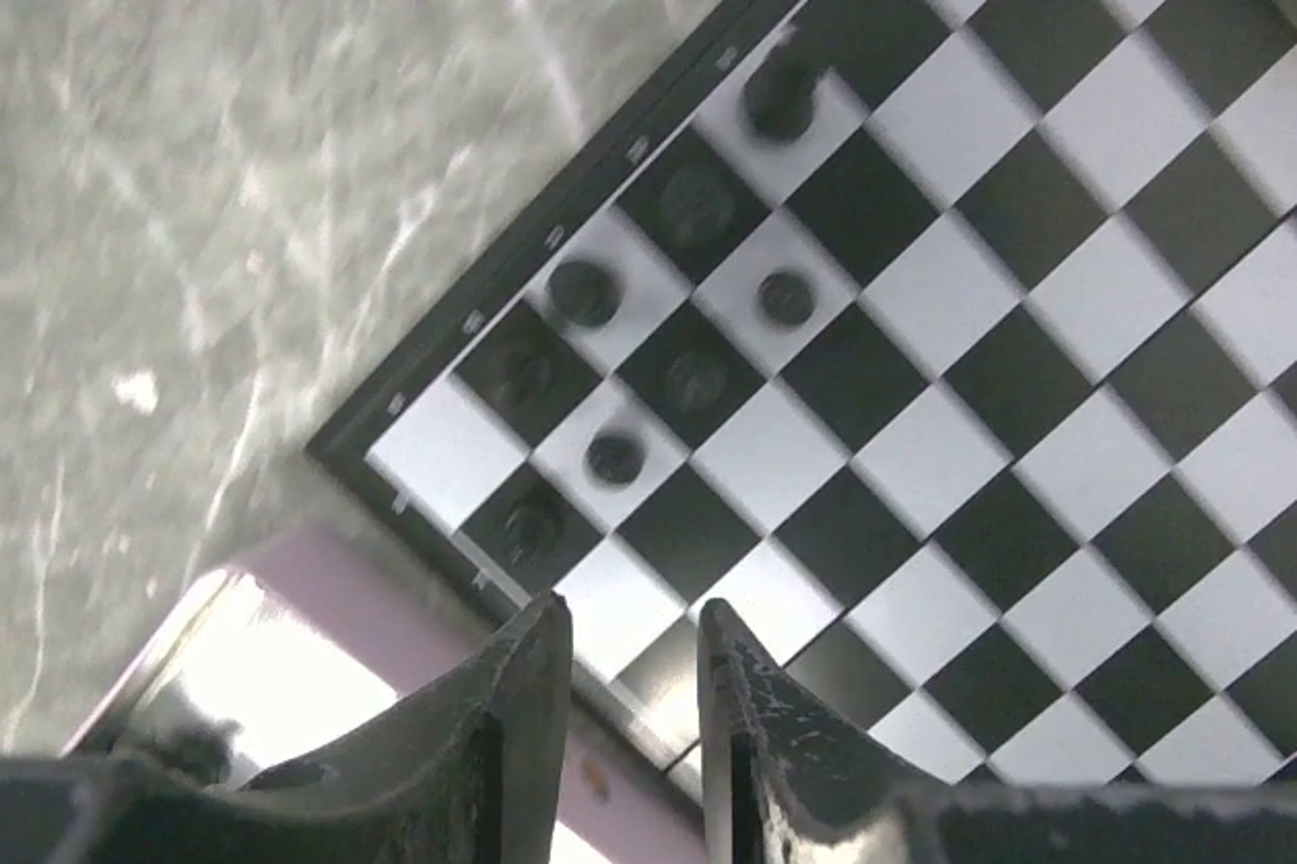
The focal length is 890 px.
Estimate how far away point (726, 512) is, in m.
0.253
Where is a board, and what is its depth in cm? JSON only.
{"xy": [1052, 372], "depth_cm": 24.3}
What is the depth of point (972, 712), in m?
0.264
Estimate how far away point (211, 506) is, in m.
0.272
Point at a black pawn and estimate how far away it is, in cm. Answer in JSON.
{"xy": [584, 289], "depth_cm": 23.5}
